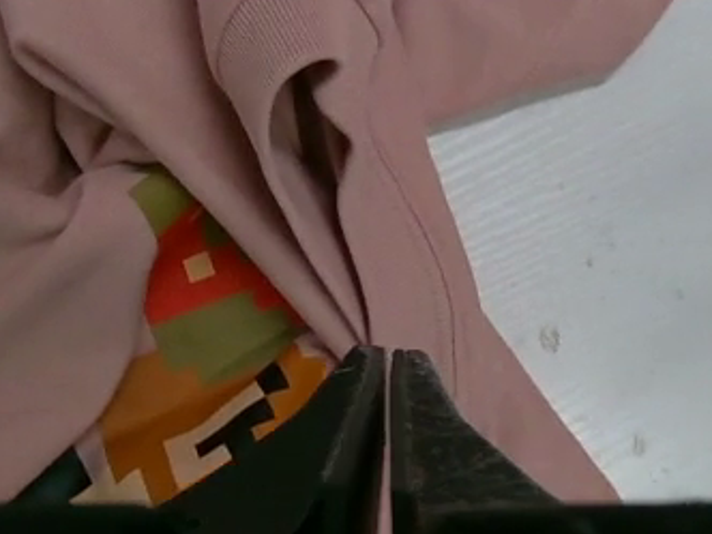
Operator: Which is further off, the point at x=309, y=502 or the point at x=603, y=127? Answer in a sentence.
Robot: The point at x=603, y=127 lies farther out.
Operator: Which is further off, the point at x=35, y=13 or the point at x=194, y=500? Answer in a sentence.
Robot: The point at x=35, y=13 lies farther out.
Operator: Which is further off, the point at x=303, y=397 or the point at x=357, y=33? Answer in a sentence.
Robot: The point at x=303, y=397 lies farther out.
